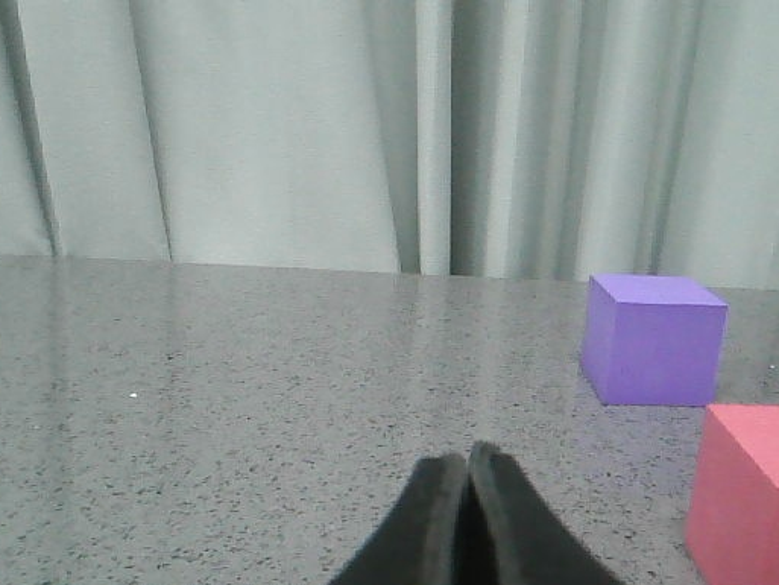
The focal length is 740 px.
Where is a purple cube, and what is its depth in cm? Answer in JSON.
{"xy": [653, 330], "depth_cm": 40.0}
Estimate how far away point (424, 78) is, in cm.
61.2
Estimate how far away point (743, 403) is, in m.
0.427
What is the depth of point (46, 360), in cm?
42.8
